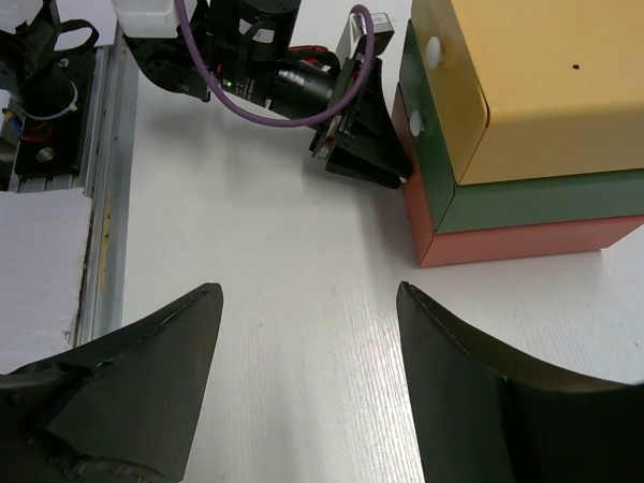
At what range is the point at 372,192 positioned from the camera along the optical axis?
1.535 ft

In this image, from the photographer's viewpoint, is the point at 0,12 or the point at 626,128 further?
the point at 0,12

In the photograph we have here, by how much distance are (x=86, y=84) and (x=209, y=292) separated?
0.525 meters

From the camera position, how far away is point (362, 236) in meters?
0.444

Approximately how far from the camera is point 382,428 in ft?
1.180

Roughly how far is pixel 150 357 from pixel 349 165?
0.369 metres

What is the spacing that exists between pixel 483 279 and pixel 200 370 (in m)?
0.354

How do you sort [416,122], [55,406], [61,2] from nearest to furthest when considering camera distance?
[55,406]
[416,122]
[61,2]

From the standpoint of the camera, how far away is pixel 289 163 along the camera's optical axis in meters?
0.488

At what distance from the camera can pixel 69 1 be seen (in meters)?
0.626

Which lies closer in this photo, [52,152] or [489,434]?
[489,434]

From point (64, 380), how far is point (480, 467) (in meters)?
0.071

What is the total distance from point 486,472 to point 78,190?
510 mm

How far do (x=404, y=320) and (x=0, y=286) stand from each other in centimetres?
45.0

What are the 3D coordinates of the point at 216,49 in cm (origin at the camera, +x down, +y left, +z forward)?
(-17.1, 9.4, 37.5)

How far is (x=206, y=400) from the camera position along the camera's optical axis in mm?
373

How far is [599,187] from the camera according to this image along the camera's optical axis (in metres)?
0.308

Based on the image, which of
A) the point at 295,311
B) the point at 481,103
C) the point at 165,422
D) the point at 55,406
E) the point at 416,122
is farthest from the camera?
the point at 295,311

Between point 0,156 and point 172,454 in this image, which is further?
point 0,156

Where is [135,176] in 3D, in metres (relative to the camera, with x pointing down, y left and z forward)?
(-0.075, 0.214, 0.485)

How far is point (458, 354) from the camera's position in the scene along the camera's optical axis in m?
0.086

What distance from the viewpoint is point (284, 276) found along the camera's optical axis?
42.6cm

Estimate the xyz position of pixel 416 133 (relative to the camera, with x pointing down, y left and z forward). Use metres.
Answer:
(-0.095, -0.084, 0.371)
